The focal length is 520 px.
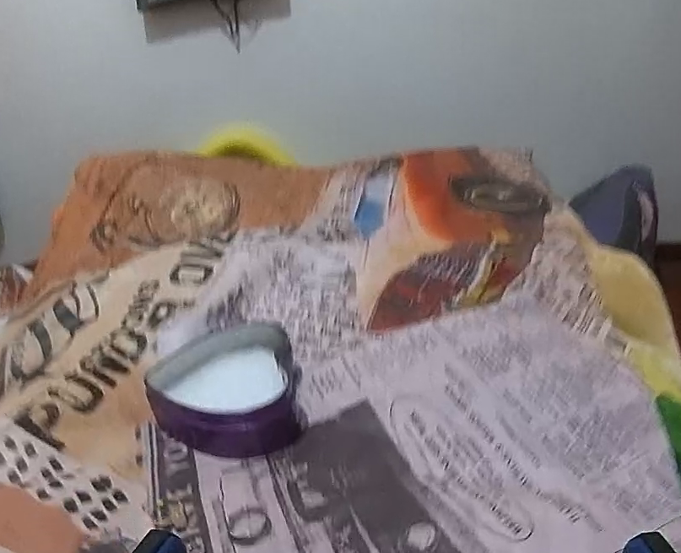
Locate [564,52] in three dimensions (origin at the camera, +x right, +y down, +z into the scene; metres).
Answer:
(0.622, -0.696, 1.348)

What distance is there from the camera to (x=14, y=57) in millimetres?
1330

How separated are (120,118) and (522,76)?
1182 mm

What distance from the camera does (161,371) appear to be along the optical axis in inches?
12.93

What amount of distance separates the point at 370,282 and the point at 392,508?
0.231 metres

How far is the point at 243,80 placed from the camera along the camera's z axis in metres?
1.421

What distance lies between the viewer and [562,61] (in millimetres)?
1361

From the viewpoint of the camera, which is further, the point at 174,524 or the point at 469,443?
the point at 469,443

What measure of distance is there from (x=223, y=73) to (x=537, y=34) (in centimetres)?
88.9

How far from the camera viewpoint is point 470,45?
53.51 inches

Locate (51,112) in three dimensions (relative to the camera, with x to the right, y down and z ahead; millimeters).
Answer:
(-913, -565, 1427)

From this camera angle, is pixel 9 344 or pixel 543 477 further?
pixel 9 344

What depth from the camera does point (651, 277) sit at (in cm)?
50.7

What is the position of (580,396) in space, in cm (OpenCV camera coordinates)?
(14.6, 6.9, 28.8)

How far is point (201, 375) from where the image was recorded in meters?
0.339

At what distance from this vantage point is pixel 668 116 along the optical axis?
55.25 inches

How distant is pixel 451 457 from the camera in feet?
0.853

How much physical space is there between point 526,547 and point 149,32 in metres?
1.568

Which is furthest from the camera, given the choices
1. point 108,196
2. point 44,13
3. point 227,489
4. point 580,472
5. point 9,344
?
point 44,13

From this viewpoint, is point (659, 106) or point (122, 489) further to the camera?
point (659, 106)

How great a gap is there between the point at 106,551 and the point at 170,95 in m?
1.448

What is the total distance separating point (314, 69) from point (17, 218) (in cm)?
110.4

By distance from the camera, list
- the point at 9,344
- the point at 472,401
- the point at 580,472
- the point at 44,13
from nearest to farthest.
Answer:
the point at 580,472 < the point at 472,401 < the point at 9,344 < the point at 44,13
